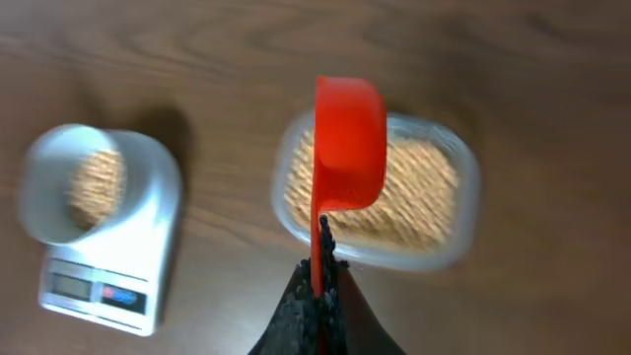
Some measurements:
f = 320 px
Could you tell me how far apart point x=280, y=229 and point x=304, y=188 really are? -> 0.081 m
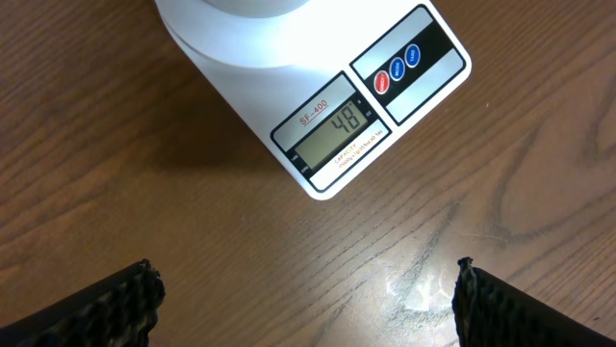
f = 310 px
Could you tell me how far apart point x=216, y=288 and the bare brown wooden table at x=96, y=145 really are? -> 0.139 m
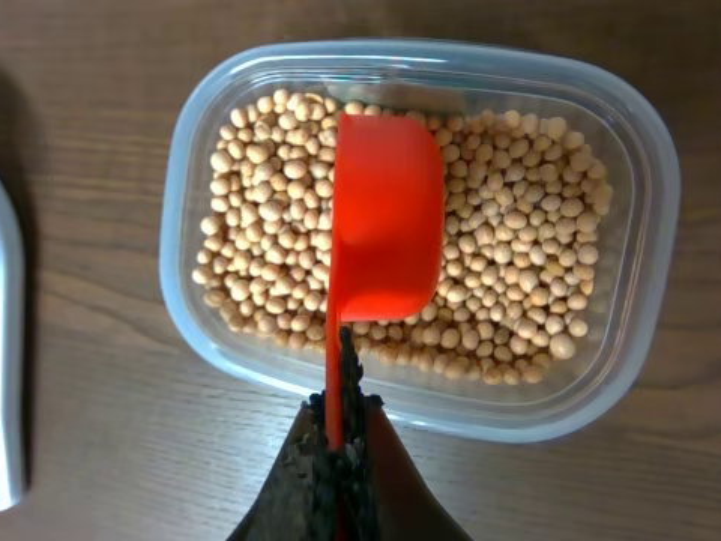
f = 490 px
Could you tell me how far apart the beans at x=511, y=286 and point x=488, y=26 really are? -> 0.115 m
